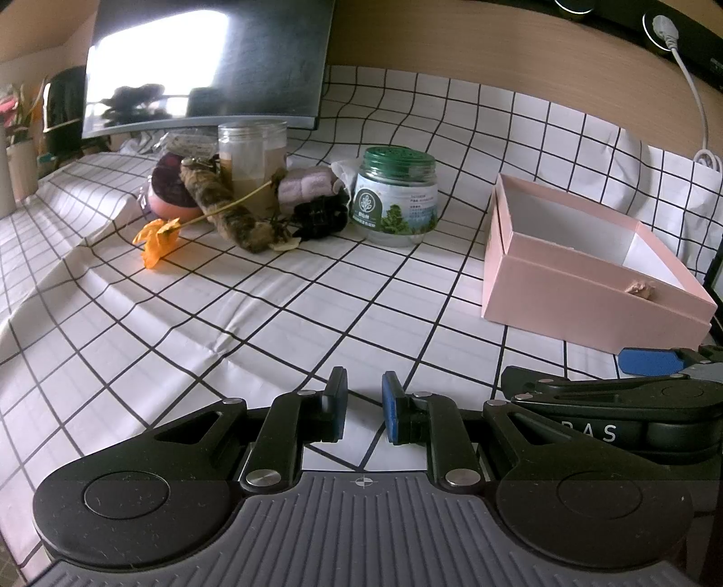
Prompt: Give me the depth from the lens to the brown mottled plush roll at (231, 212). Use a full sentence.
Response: The brown mottled plush roll at (231, 212) appears at a camera distance of 27.0 centimeters.

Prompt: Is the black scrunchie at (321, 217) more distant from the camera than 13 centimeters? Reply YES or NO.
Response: YES

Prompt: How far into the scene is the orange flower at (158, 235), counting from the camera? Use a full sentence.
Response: The camera is separated from the orange flower at (158, 235) by 23.8 centimeters.

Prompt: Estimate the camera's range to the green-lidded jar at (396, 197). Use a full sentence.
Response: The green-lidded jar at (396, 197) sits 27.5 centimeters from the camera.

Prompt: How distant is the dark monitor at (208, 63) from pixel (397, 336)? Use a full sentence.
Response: Measured point to point, pixel (397, 336) and the dark monitor at (208, 63) are 47.0 centimeters apart.

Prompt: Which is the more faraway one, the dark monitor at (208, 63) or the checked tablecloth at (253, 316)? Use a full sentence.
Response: Comparing the checked tablecloth at (253, 316) and the dark monitor at (208, 63), the more distant object is the dark monitor.

